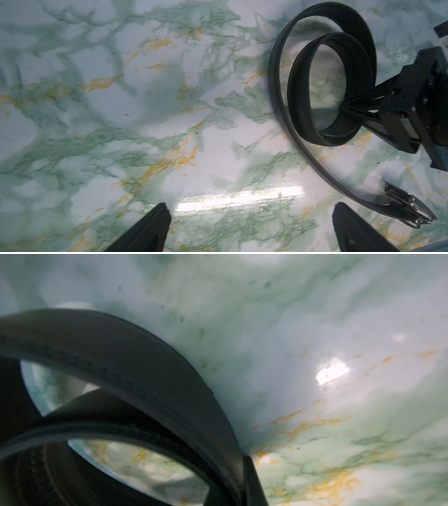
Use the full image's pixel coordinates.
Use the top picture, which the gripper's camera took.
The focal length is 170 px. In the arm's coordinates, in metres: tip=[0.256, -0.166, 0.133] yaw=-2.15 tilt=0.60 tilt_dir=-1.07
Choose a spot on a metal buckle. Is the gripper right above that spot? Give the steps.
Metal buckle: at (408, 207)
Where the gripper would land: (218, 165)
Gap right in the image ≈ 0.291 m
Gap up in the image ≈ -0.078 m
Image right, in the arm's axes = (cos(yaw), sin(yaw)) = (cos(-2.15), sin(-2.15)) = (-0.547, -0.837)
Image up, in the arm's axes = (-sin(yaw), cos(yaw)) = (0.837, -0.547)
Move = gap right × image right + gap up × image up = 0.291 × (-0.547, -0.837) + (-0.078) × (0.837, -0.547) = (-0.224, -0.201) m
Goal = tip + move = (0.256, -0.166) + (-0.224, -0.201) = (0.032, -0.367) m
Distance to move = √((-0.224)² + (-0.201)²) = 0.301 m
Lined up (within 0.02 m)? 0.301 ≥ 0.02, so no
